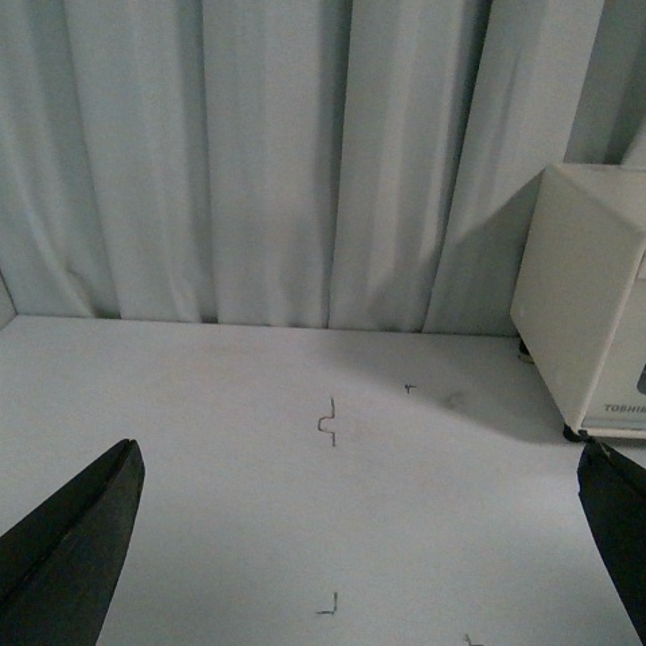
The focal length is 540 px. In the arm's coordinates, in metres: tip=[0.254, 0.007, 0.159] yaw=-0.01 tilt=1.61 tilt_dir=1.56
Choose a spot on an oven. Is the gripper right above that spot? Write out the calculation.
Oven: pixel (630, 303)
Where the gripper would land: below the picture
Gap right in the picture ≈ 0.231 m
Gap up in the picture ≈ 0.268 m
Picture right, in the arm's axes = (cos(yaw), sin(yaw)) = (cos(-0.01), sin(-0.01)) = (1.000, -0.010)
Picture up, in the arm's axes = (-sin(yaw), cos(yaw)) = (0.010, 1.000)
Move = gap right × picture right + gap up × picture up = 0.231 × (1.000, -0.010) + 0.268 × (0.010, 1.000) = (0.234, 0.266) m
Target = tip + move = (0.254, 0.007) + (0.234, 0.266) = (0.488, 0.273) m
Distance to move = √(0.234² + 0.266²) = 0.354 m
Lined up (within 0.02 m)? 0.354 ≥ 0.02, so no
